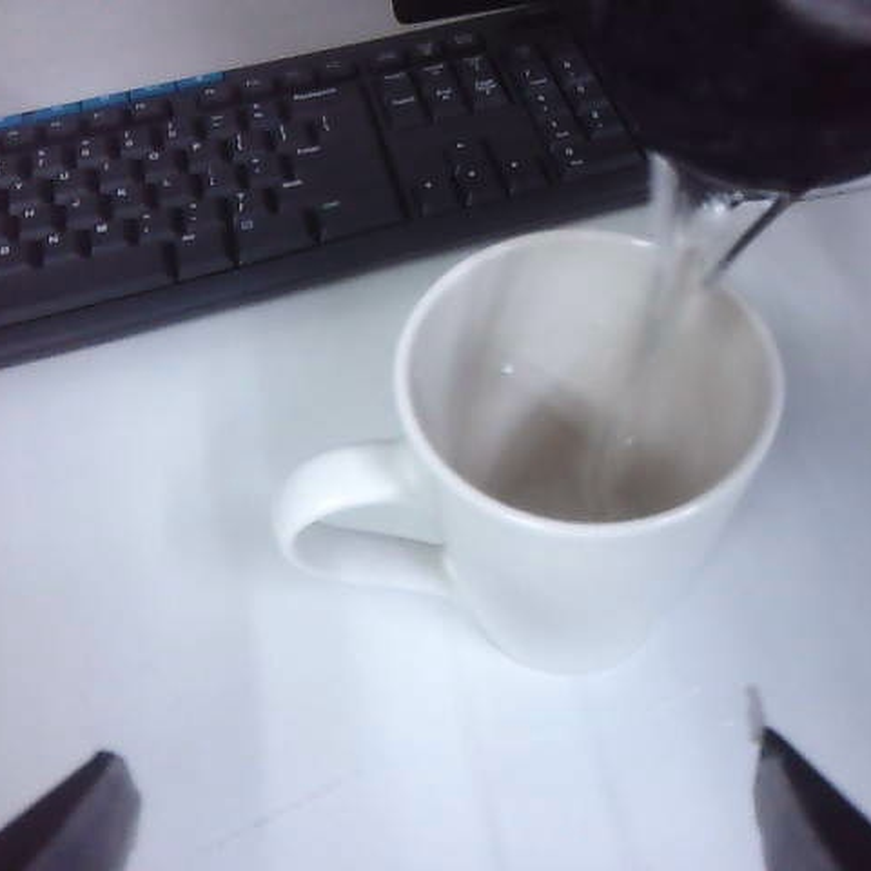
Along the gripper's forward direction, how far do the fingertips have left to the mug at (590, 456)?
~0.170 metres
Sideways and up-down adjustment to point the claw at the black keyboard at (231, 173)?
0.117 metres left, 0.006 metres up
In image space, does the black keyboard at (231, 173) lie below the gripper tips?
no
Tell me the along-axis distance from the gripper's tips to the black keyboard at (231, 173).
~0.303 metres
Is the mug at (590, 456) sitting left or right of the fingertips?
right
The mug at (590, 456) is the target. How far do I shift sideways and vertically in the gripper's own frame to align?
0.032 metres right, 0.058 metres down
